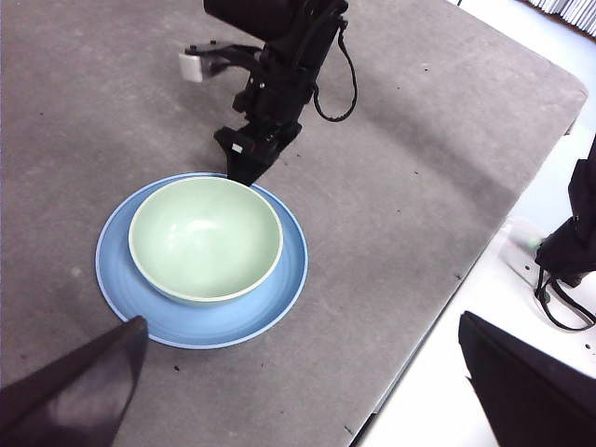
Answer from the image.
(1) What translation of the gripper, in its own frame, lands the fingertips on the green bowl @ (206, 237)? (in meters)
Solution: 0.105 m to the left, then 0.098 m down, then 0.308 m forward.
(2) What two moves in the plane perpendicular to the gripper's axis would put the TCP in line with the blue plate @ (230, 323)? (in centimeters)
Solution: 7.0 cm to the left, then 15.3 cm down.
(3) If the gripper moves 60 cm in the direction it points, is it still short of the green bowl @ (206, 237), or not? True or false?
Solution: False.
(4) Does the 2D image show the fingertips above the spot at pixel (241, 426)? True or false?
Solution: True.
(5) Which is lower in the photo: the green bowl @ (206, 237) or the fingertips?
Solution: The fingertips.
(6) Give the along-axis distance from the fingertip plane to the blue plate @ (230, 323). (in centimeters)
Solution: Approx. 23.1 cm.
